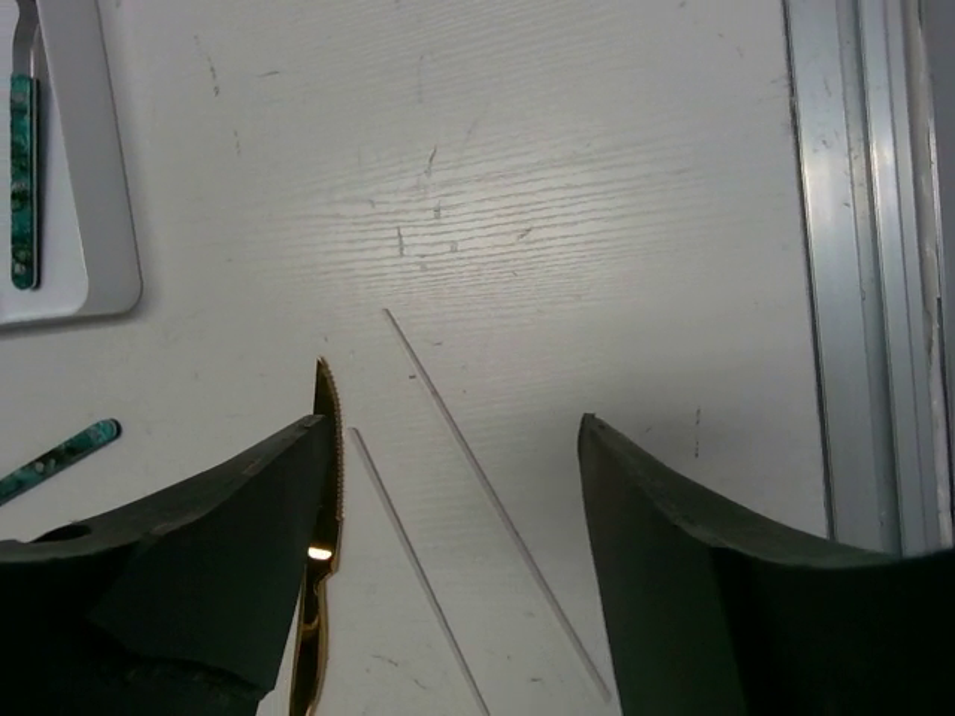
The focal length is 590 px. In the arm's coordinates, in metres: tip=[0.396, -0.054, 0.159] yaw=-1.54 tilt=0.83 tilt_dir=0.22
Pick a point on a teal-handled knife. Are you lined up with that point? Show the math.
Teal-handled knife: at (24, 85)
Going straight down, the gripper lands at: (523, 378)
Gap right in the picture ~ -0.270 m
Gap up in the picture ~ 0.153 m
Picture right, in the arm's axes = (cos(yaw), sin(yaw)) = (cos(-1.54), sin(-1.54)) = (0.031, -1.000)
Picture up, in the arm's axes = (-sin(yaw), cos(yaw)) = (1.000, 0.031)
Move = gap right * picture right + gap up * picture up = -0.270 * (0.031, -1.000) + 0.153 * (1.000, 0.031) = (0.145, 0.275) m
Target = tip + move = (0.396, -0.054) + (0.145, 0.275) = (0.541, 0.221) m
Distance to move = sqrt(0.145**2 + 0.275**2) = 0.311 m
Lined up (within 0.02 m)? 0.311 >= 0.02, so no
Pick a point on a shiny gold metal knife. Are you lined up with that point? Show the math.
Shiny gold metal knife: at (317, 630)
Going straight down, the gripper lands at: (523, 378)
Gap right in the picture ~ -0.116 m
Gap up in the picture ~ -0.148 m
Picture right, in the arm's axes = (cos(yaw), sin(yaw)) = (cos(-1.54), sin(-1.54)) = (0.031, -1.000)
Picture up, in the arm's axes = (-sin(yaw), cos(yaw)) = (1.000, 0.031)
Move = gap right * picture right + gap up * picture up = -0.116 * (0.031, -1.000) + (-0.148) * (1.000, 0.031) = (-0.152, 0.111) m
Target = tip + move = (0.396, -0.054) + (-0.152, 0.111) = (0.244, 0.057) m
Distance to move = sqrt((-0.152)**2 + 0.111**2) = 0.188 m
Lined up (within 0.02 m)? 0.188 >= 0.02, so no
